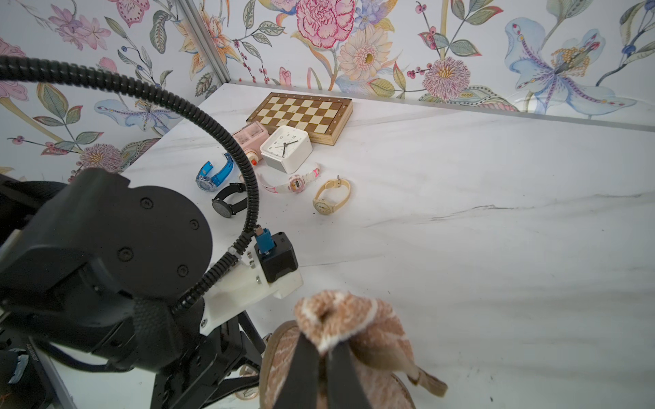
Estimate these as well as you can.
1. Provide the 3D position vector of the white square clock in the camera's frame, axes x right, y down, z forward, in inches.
(-2.6, -3.9, 18.9)
